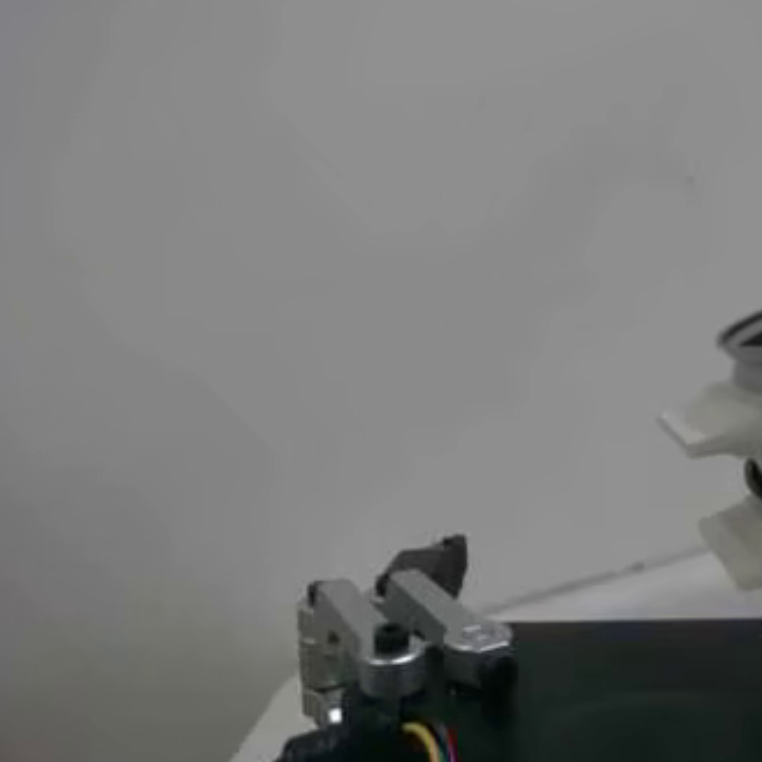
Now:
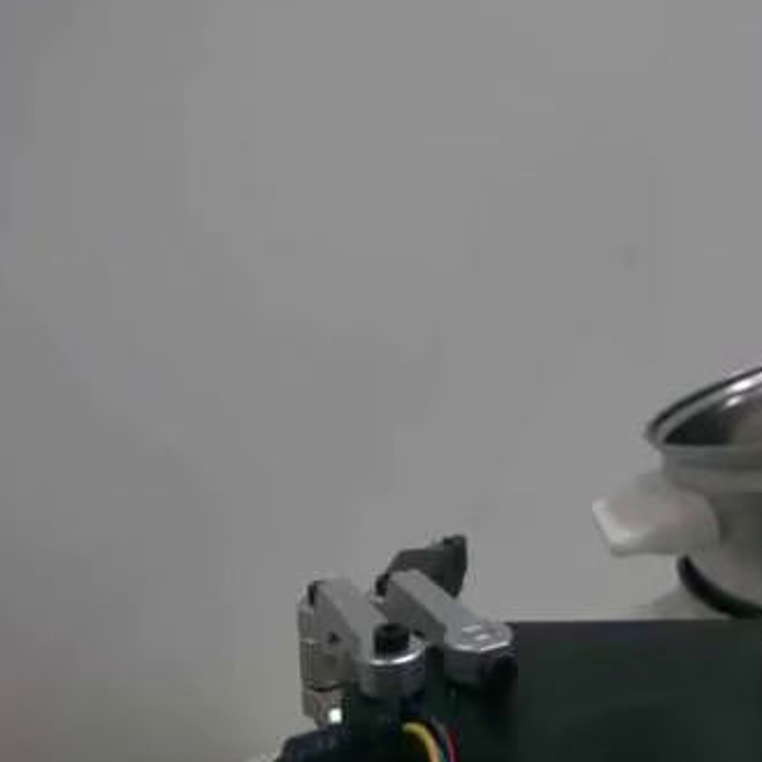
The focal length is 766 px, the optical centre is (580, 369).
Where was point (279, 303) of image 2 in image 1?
[348, 225]
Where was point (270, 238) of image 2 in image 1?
[339, 160]
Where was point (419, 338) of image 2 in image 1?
[483, 261]
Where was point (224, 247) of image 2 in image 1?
[294, 169]
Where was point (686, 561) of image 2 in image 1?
[754, 469]
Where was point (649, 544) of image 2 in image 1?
[724, 445]
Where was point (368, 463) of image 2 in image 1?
[433, 384]
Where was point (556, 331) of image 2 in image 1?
[619, 256]
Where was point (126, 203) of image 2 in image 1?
[201, 125]
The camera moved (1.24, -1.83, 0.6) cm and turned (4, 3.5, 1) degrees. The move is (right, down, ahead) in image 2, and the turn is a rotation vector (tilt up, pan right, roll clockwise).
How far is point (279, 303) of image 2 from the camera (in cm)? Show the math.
In image 1: (348, 225)
Lens distortion: small
Corrected for the turn = (348, 225) rotated by (-4, -3.5, -1) degrees = (297, 282)
Parallax in y = 282 − 303 = -21 px
Pixels from centre = 282 − 369 = -87 px
Depth = (focal length × move down − pixels from centre × move ahead) / parallax = (766 × (-1.83) − (-87) × 0.6) / (-21) = (-1401.78 − (-52.2)) / (-21) = -1349.58 / (-21) = 64.3 cm
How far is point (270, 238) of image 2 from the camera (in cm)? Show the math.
In image 1: (339, 160)
Lens distortion: small
Corrected for the turn = (339, 160) rotated by (-4, -3.5, -1) degrees = (288, 217)
Parallax in y = 217 − 238 = -21 px
Pixels from centre = 217 − 369 = -152 px
Depth = (focal length × move down − pixels from centre × move ahead) / parallax = (766 × (-1.83) − (-152) × 0.6) / (-21) = (-1401.78 − (-91.2)) / (-21) = -1310.58 / (-21) = 62.4 cm
